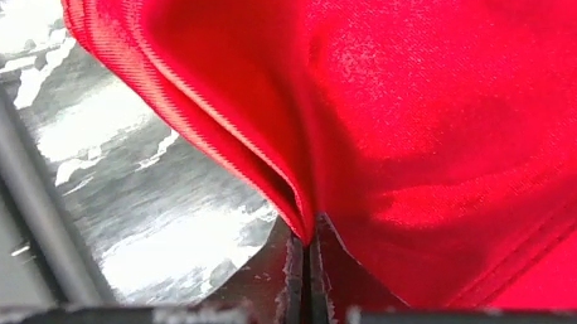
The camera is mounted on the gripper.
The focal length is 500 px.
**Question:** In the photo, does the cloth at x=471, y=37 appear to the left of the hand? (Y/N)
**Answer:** N

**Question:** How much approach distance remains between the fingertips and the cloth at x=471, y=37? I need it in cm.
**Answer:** About 1.8 cm

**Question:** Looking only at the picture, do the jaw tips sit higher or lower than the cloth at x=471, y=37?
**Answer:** Lower

